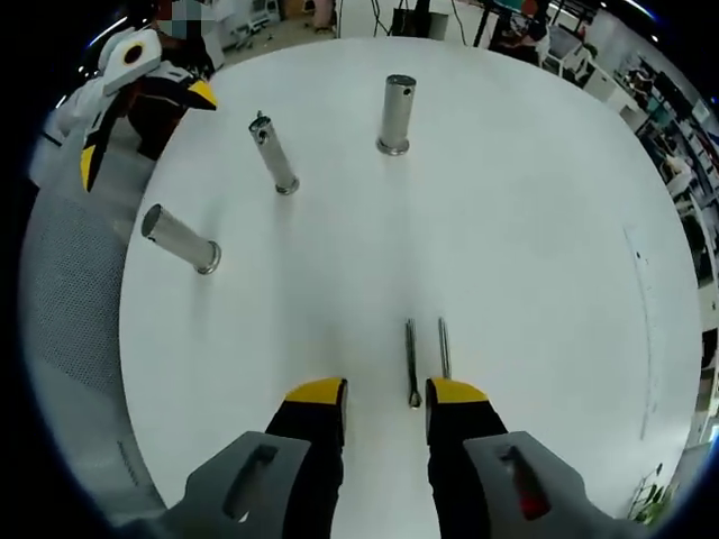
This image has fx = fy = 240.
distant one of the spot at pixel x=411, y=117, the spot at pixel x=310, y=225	The spot at pixel x=411, y=117.
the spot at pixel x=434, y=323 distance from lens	14 cm.
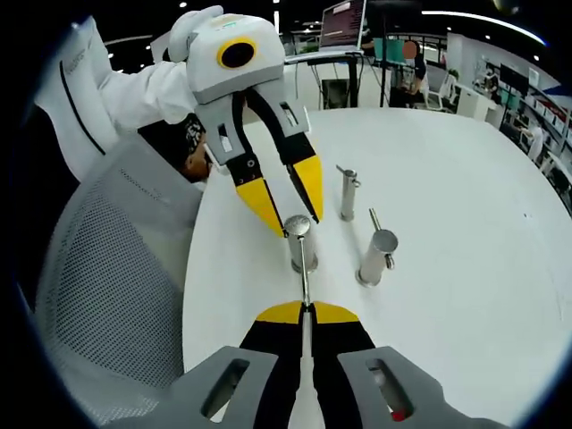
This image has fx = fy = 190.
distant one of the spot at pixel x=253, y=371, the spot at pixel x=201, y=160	The spot at pixel x=201, y=160.
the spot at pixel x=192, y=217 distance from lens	26 cm.
